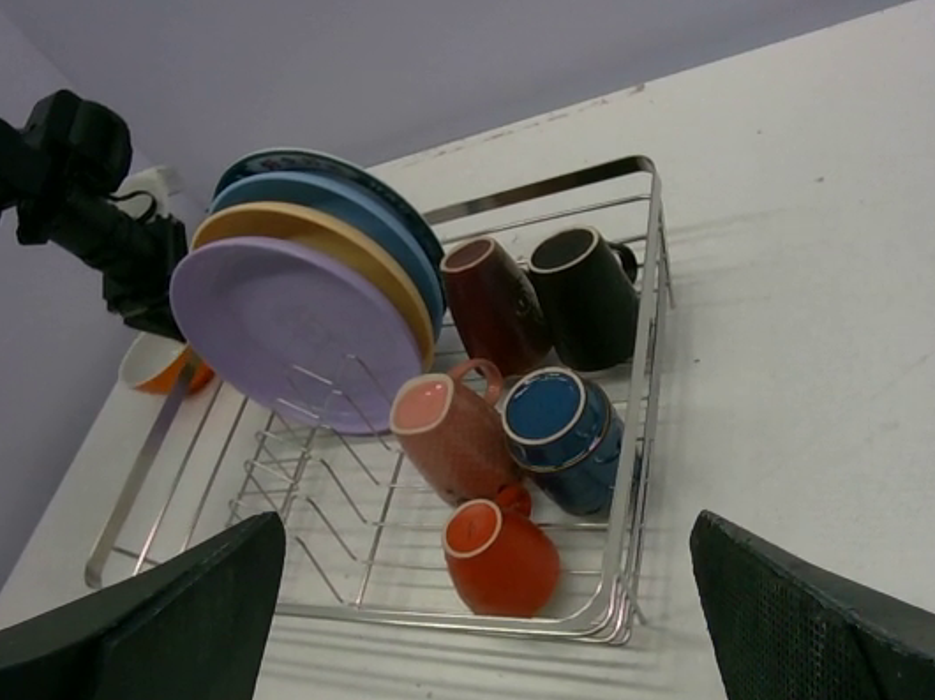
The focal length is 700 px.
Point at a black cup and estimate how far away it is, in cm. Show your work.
Location: (577, 275)
Opposite edges: (568, 229), (616, 363)
Span in the image = √((616 − 568)² + (363 − 229)²) = 142 px
True span ≈ 9.3 cm
Distance from the camera = focal length × true span ÷ span in the image = 700 × 9.3 ÷ 142 = 45.8 cm
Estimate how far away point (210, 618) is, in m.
0.111
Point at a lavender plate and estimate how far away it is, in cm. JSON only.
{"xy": [284, 321], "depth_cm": 52.2}
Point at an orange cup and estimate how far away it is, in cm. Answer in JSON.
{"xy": [503, 563], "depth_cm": 38.1}
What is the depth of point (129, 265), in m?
0.617
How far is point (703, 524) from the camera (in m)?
0.142
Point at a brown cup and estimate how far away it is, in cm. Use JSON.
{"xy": [493, 298], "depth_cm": 46.9}
